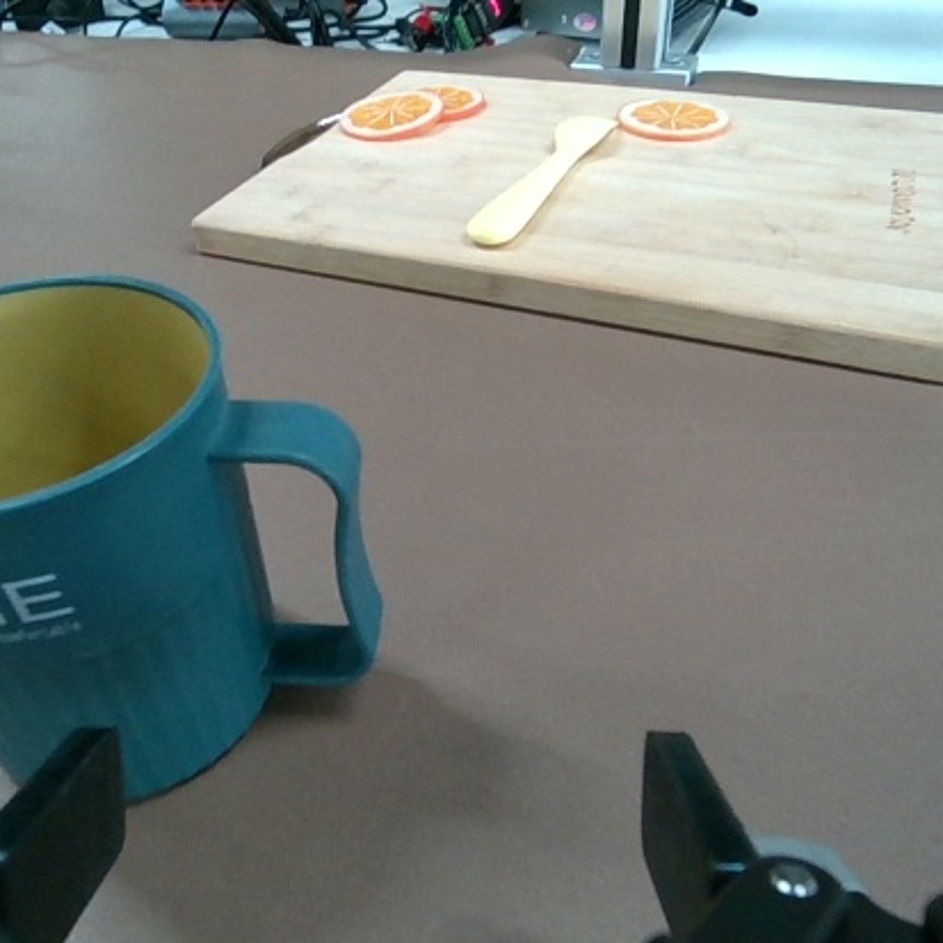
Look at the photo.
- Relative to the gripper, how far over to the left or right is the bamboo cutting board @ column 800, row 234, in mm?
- 164 mm right
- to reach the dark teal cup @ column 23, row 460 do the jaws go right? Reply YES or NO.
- NO
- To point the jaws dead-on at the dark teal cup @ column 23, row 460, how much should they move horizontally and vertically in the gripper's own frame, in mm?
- 94 mm left, 54 mm up
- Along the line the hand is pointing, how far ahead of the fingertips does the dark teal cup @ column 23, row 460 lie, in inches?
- 2.5 in
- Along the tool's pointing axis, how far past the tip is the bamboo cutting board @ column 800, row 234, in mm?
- 224 mm
